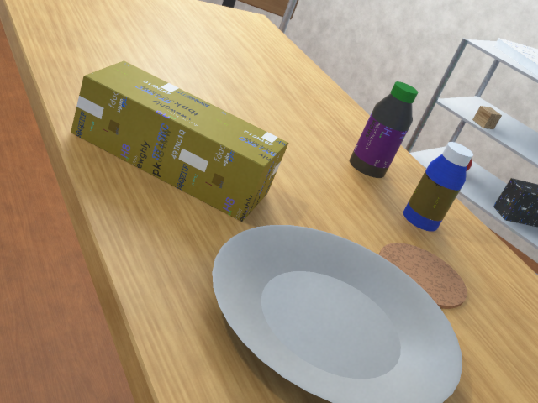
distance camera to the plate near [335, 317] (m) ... 0.555
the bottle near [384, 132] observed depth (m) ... 0.799
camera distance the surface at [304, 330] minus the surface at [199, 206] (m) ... -0.105
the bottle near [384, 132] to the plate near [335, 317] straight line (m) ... 0.315
